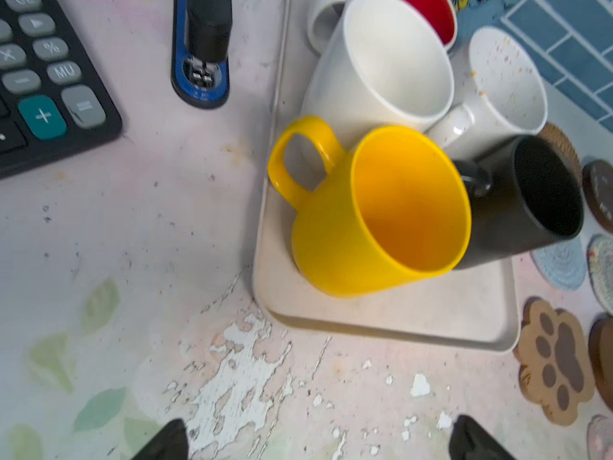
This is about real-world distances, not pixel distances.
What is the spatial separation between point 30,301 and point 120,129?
0.356 feet

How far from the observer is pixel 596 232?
1.437 feet

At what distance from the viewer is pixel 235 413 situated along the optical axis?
201 millimetres

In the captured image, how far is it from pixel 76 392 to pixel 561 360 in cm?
43.6

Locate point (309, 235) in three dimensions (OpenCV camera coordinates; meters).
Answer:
(0.002, 0.004, 0.202)

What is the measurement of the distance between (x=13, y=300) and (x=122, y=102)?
0.133 meters

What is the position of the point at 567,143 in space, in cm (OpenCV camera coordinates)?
(38.4, -11.8, 45.8)

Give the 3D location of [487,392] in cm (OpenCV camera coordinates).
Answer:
(17.0, 14.2, 28.3)

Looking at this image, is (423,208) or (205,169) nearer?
(423,208)

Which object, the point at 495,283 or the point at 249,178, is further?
the point at 495,283

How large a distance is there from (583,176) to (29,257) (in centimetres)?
63.6

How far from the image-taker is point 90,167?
210 millimetres

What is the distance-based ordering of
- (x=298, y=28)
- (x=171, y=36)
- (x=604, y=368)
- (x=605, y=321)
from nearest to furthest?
(x=171, y=36) → (x=298, y=28) → (x=604, y=368) → (x=605, y=321)

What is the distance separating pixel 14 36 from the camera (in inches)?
7.68

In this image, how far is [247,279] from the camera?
0.743 ft

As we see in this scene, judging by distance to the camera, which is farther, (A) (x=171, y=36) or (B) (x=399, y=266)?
(A) (x=171, y=36)

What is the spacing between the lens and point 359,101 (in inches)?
7.13

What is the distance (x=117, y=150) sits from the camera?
219mm

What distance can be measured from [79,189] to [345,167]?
0.165m

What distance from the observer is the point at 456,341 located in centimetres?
28.1

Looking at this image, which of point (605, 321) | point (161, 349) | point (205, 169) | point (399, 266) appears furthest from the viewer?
point (605, 321)

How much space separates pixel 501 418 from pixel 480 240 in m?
0.165

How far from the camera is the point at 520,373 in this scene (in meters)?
0.304
